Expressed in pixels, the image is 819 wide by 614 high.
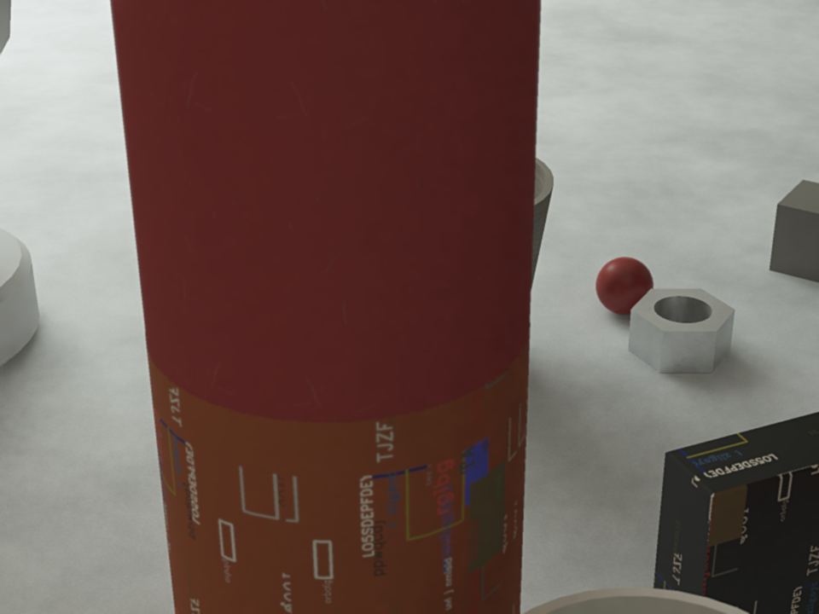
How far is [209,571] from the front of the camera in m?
0.33

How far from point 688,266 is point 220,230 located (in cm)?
45.7

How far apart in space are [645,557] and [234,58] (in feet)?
0.98

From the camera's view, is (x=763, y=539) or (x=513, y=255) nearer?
(x=513, y=255)

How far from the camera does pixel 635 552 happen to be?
1.664ft

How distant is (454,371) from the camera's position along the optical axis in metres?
0.30

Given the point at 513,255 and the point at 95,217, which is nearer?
the point at 513,255

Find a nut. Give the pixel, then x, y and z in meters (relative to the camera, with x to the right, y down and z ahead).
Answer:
(681, 330), at (0.113, 0.010, 0.606)

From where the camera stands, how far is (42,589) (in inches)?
19.36

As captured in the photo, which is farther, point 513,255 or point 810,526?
point 810,526

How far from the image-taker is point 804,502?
0.42 m

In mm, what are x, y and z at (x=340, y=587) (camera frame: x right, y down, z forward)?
(-15, 61, 316)

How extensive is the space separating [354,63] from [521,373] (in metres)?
0.09

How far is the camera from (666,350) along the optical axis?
0.61 meters

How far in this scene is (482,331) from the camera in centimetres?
30.1

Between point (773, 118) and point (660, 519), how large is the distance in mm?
503

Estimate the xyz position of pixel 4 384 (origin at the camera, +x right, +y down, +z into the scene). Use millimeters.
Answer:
(-170, 33, 612)

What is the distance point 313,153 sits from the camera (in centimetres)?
26.8
